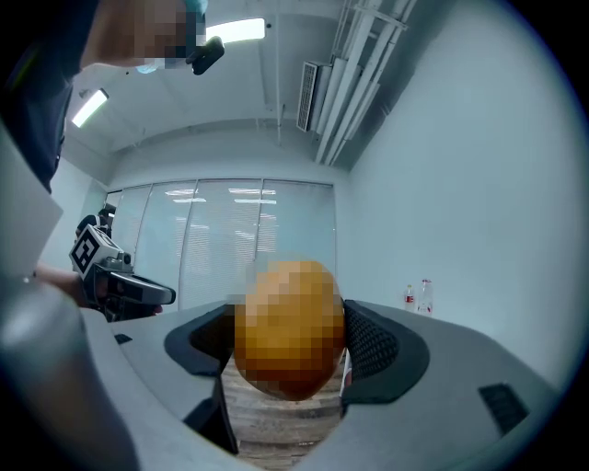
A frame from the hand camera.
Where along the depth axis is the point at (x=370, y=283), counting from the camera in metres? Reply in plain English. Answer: Approximately 1.44 meters.
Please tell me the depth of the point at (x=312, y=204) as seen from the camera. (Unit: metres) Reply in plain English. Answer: The camera is 2.08 meters from the point at (x=312, y=204).
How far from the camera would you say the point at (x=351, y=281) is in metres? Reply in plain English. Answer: 1.82 meters.
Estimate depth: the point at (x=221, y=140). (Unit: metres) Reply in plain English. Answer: It's 2.23 meters away.
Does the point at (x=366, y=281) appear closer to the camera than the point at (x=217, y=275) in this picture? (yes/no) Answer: Yes
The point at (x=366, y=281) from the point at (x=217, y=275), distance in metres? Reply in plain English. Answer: 1.95 meters
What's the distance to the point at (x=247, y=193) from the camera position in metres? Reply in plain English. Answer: 2.05 meters.
